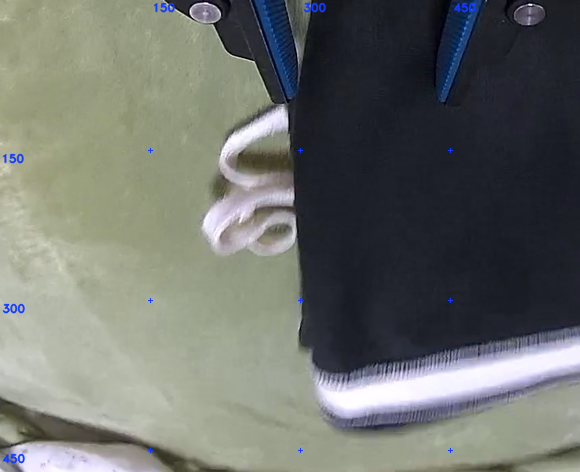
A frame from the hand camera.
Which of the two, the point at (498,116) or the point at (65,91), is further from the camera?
point at (65,91)
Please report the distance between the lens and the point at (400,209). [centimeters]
14.5
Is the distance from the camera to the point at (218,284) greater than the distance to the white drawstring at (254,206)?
yes
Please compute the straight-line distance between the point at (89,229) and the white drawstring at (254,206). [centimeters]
11.5
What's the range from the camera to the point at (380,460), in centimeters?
52.5
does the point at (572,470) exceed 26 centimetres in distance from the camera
yes
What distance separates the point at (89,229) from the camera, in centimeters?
23.1
